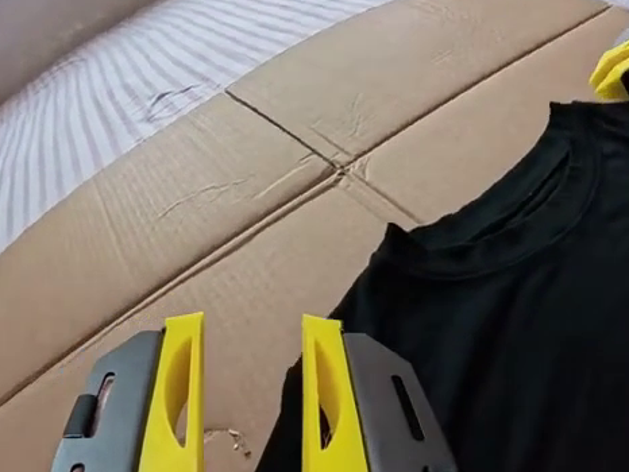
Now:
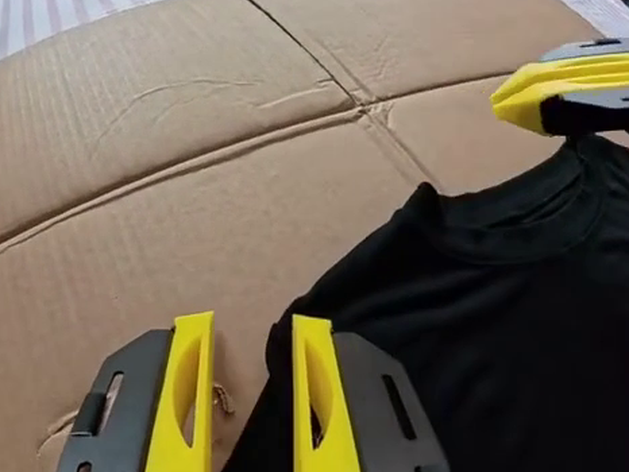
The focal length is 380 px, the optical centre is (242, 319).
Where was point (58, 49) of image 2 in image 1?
[100, 185]
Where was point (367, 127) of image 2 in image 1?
[347, 187]
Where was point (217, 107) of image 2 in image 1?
[222, 207]
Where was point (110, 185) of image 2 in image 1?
[149, 291]
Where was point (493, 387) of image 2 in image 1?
[489, 395]
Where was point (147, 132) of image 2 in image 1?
[172, 242]
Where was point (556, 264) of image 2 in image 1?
[550, 255]
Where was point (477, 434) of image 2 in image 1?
[475, 443]
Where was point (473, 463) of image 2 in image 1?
[474, 471]
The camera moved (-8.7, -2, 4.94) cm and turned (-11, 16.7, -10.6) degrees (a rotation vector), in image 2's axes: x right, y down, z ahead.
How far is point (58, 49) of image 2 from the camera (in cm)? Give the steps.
In image 1: (100, 185)
Lens distortion: too large to triangulate
Estimated depth ≈ 38.0 cm
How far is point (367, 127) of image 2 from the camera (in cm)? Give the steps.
In image 1: (347, 187)
Lens distortion: too large to triangulate
Estimated depth ≈ 33.0 cm
